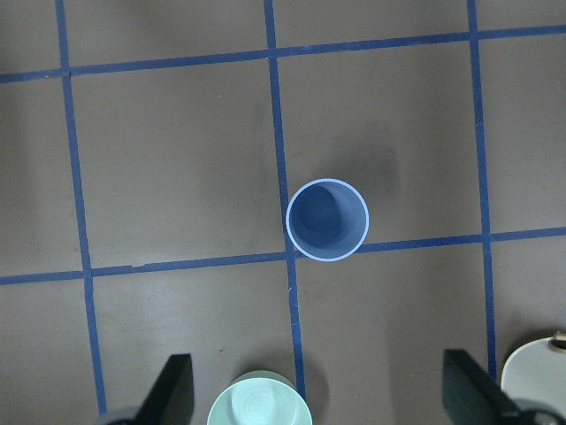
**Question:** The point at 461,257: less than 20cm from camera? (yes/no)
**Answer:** no

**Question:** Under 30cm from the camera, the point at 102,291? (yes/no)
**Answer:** no

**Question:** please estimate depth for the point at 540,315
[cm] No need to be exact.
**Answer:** 50cm

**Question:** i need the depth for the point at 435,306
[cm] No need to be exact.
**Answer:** 50cm

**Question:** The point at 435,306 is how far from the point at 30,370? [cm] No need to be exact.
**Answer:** 50cm

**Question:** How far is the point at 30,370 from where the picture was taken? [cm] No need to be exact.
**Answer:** 50cm

